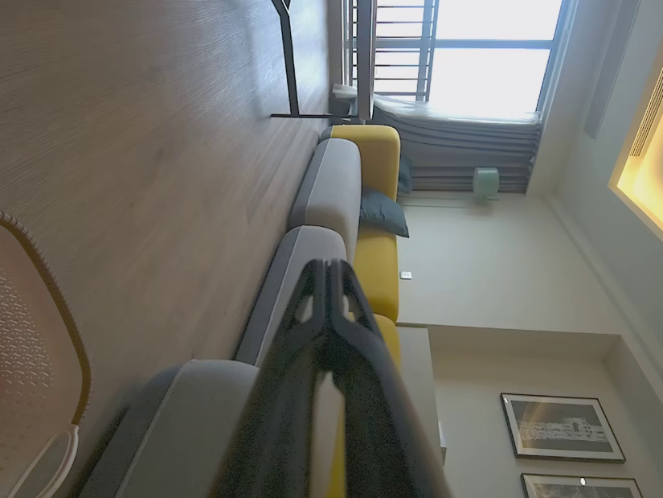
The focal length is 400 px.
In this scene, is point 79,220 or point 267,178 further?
point 267,178

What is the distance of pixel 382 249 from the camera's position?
2741 millimetres

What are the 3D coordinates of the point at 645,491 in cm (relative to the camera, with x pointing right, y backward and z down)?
(178.2, -219.8, 138.4)

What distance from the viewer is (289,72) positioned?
1.634 meters

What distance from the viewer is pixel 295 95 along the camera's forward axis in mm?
1716

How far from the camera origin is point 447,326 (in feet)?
8.852

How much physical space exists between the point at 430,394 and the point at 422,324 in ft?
1.700

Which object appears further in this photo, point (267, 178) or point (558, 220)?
point (558, 220)

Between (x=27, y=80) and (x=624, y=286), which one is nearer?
(x=27, y=80)

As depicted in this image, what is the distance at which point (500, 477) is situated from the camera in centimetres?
229.3

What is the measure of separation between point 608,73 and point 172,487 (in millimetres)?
3964

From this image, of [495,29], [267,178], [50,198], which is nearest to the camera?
[50,198]

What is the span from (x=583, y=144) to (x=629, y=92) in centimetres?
70.8

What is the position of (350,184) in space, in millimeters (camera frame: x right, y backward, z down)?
(117, -2436, -406)

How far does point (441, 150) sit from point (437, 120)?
315 millimetres

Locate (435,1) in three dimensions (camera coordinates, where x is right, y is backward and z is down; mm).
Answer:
(930, -3316, -2215)

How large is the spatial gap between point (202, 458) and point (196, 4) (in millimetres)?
1081

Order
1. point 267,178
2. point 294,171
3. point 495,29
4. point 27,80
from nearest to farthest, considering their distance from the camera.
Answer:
point 27,80
point 267,178
point 294,171
point 495,29

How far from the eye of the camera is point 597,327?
105.48 inches

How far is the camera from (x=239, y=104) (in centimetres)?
136.8

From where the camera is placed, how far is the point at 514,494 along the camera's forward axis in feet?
7.277

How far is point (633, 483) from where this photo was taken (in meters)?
2.245

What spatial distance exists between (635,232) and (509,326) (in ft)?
3.903
